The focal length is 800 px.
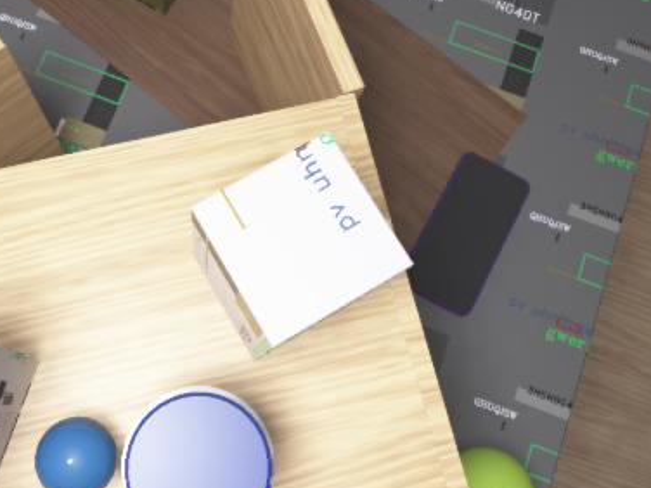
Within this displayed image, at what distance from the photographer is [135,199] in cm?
46.2

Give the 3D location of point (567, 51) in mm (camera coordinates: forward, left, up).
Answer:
(820, -237, 193)

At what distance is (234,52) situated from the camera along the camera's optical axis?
76.6cm

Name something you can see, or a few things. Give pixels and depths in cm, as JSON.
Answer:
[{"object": "ball", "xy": [75, 459], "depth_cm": 39.0}, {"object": "jar", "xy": [198, 466], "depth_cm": 34.9}]

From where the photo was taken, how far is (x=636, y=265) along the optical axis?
1.534 m

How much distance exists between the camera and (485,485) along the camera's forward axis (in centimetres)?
65.7

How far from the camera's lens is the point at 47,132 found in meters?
0.621

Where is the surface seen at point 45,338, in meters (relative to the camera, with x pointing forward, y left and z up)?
(0.439, 0.159, -0.054)

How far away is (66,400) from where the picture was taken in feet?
1.426

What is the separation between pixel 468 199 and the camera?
76.4cm

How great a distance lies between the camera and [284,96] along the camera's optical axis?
647 millimetres

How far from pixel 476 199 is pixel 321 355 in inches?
13.84
